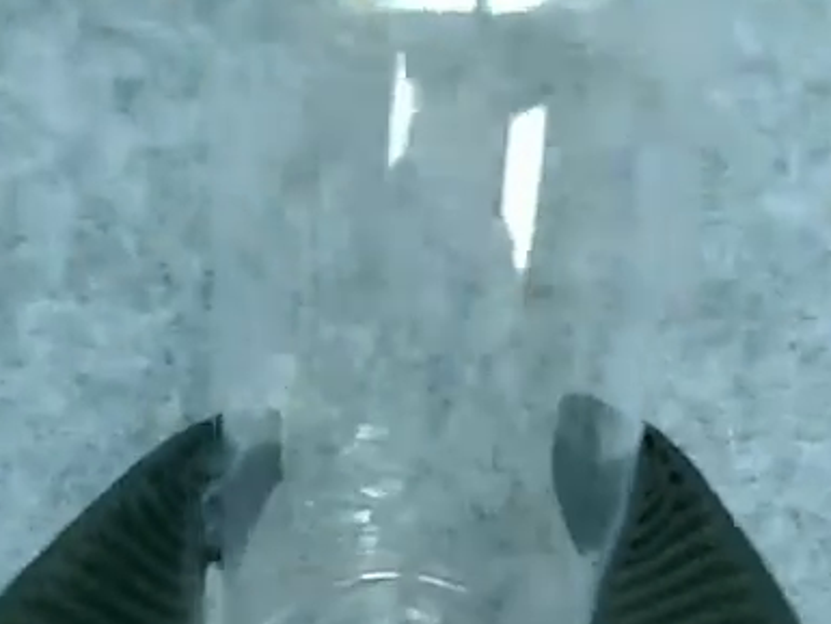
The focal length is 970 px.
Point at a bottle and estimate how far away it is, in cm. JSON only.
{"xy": [478, 39], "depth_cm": 10.2}
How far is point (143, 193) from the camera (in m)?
0.11
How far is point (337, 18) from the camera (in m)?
0.10
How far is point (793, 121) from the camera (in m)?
0.10
